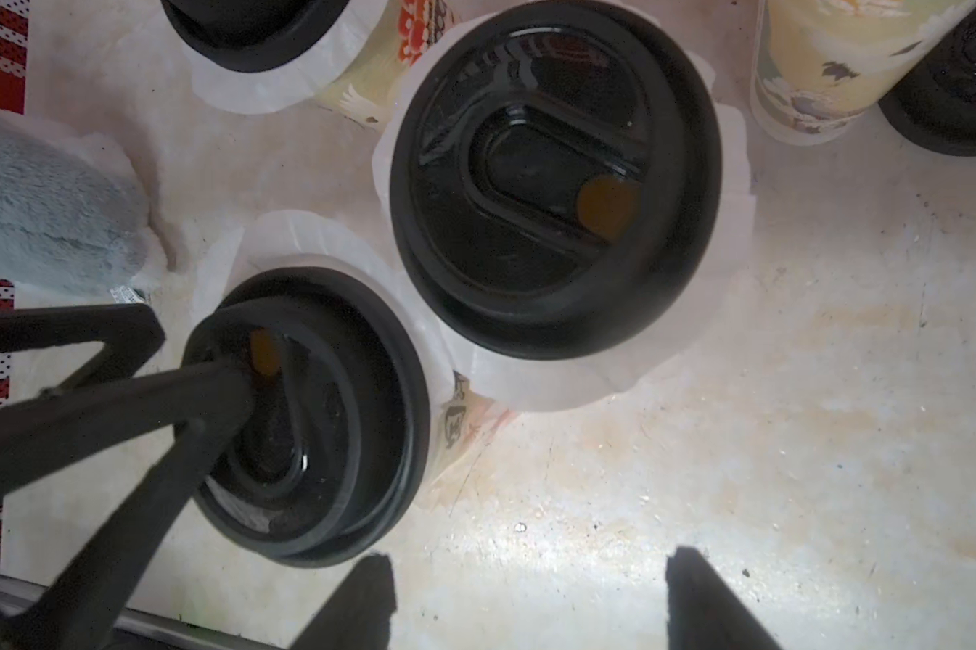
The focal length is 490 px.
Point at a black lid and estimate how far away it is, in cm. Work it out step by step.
Pixel: (555, 183)
Opposite edges: (392, 167), (719, 190)
Size in pixels = sqrt((719 - 392)^2 + (190 - 167)^2) = 328 px
Actual size ≈ 8.4 cm
Depth = focal length * actual size / size in pixels = 490 * 8.4 / 328 = 12.5 cm
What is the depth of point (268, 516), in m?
0.147
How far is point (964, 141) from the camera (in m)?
0.243
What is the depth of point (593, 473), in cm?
30.1
